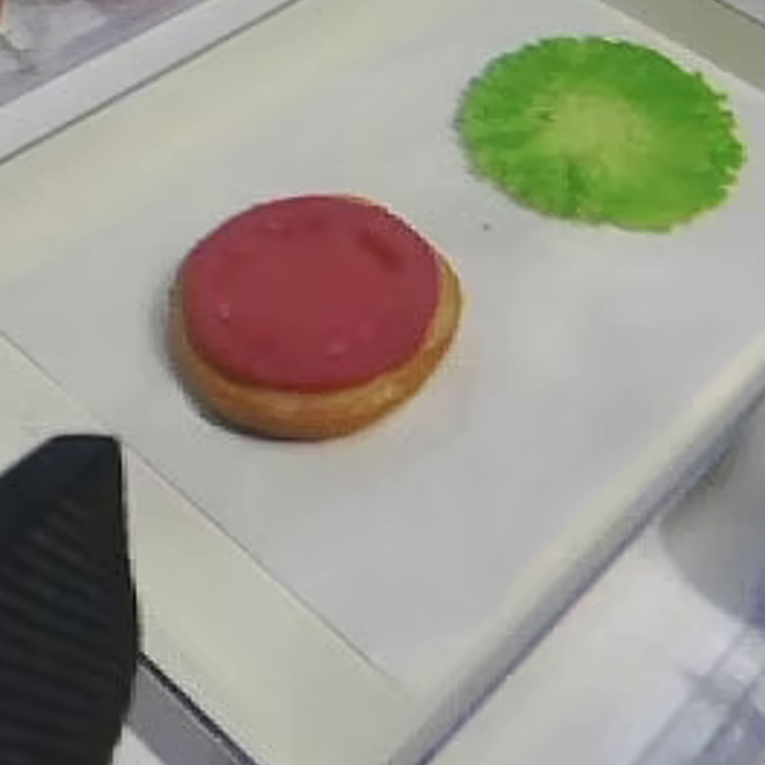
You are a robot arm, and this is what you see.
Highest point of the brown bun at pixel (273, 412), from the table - 1.9 centimetres
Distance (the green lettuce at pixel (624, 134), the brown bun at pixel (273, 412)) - 20.0 centimetres
